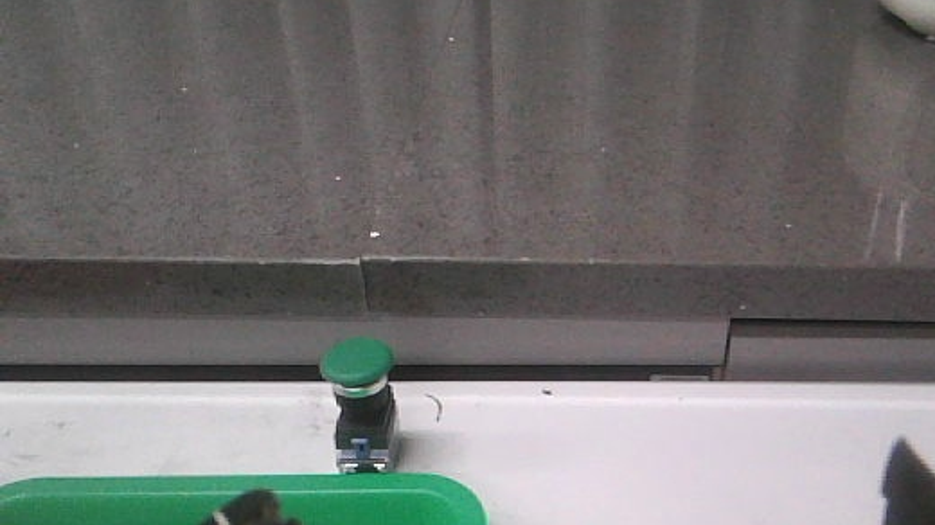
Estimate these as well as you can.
(1) what depth is the green button at
(Unit: centimetres)
Solution: approximately 46.9 centimeters
(2) the green button broader than 7.5 centimeters
(Y/N)
Solution: N
